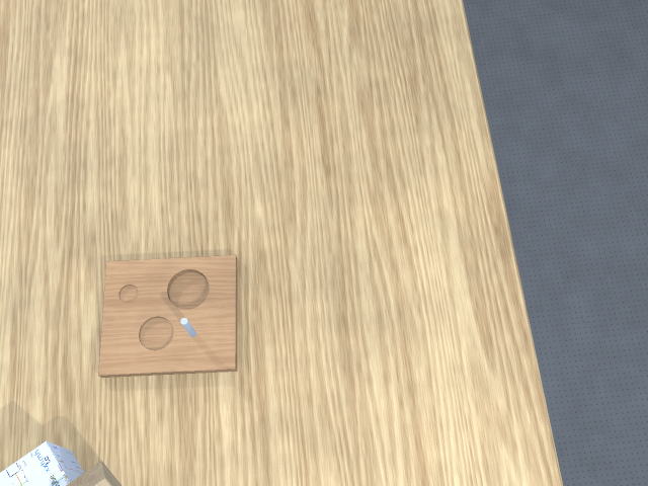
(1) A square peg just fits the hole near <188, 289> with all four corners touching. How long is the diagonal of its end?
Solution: Around 3.3 centimeters.
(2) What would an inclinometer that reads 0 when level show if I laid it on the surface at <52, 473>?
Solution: Around 0 degrees.
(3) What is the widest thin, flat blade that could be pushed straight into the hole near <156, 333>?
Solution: Around 2.7 centimeters.
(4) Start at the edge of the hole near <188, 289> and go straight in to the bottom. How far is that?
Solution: Around 0.8 centimeters.
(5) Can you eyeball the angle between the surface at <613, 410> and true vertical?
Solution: Around 90 degrees.
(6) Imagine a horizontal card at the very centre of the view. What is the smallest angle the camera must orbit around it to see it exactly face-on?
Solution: Around 22 degrees.
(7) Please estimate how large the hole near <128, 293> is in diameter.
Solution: Around 1.5 centimeters.
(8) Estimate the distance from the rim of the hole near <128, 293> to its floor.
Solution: Around 0.3 centimeters.
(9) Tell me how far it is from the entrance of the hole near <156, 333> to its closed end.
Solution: Around 0.4 centimeters.
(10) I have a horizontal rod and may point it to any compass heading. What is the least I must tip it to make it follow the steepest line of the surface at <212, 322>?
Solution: Around 0 degrees.
